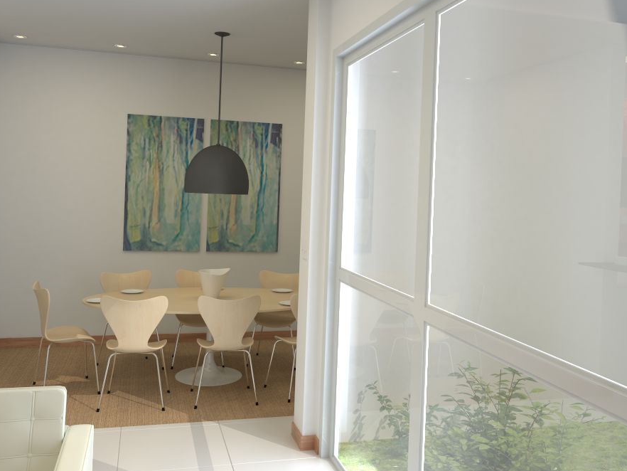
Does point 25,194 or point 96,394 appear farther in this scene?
point 25,194

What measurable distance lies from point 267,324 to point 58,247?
2447mm

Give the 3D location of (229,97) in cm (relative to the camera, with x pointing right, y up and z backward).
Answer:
(-97, 158, -715)

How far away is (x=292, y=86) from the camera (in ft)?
24.0

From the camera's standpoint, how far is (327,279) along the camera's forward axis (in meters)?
4.18

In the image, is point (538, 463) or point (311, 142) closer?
point (538, 463)

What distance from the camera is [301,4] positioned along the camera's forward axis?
187 inches

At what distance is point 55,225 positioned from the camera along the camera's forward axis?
6.79 m

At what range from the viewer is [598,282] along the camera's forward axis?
179 cm

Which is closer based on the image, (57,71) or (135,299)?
(135,299)

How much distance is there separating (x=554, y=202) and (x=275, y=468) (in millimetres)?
2819

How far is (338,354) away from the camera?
4145 millimetres

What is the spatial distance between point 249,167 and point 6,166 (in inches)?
101

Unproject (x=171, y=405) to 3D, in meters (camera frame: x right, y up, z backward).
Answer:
(-1.14, -1.36, -5.20)

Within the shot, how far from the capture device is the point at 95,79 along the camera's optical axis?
676 centimetres

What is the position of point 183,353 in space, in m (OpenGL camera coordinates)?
(-1.38, -1.24, -6.77)

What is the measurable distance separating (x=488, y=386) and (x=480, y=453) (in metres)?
0.27

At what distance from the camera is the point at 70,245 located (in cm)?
684

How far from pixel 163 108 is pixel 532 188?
558cm

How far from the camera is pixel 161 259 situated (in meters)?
7.10

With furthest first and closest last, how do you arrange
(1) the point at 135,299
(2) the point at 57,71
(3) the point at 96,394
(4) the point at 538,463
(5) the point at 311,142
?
(2) the point at 57,71
(1) the point at 135,299
(3) the point at 96,394
(5) the point at 311,142
(4) the point at 538,463

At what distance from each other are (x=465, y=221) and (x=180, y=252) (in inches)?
201

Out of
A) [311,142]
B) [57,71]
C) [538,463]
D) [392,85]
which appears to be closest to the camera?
[538,463]
